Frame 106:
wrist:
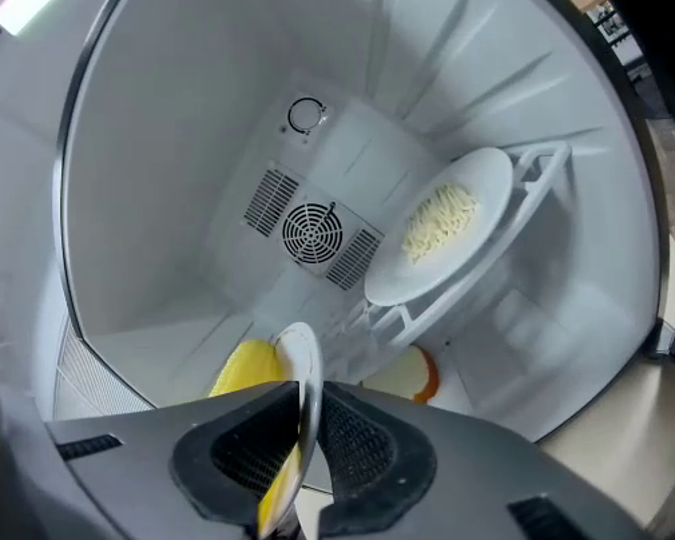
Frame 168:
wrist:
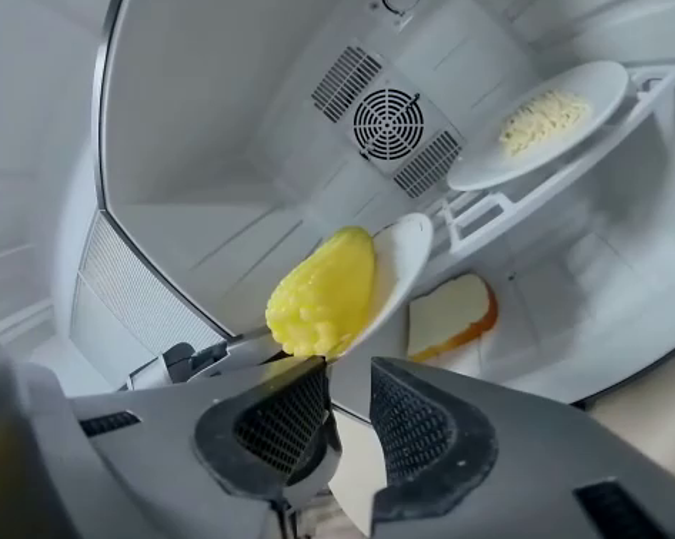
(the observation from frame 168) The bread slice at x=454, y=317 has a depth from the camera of 25 cm.
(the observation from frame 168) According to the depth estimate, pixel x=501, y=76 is 13 cm from the camera.
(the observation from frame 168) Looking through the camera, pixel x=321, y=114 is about 23 cm away.
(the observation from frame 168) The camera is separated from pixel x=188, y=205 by 20 cm.
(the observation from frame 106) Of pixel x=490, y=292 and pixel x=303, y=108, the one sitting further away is pixel x=490, y=292.
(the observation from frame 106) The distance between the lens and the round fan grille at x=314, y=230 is 25 cm.
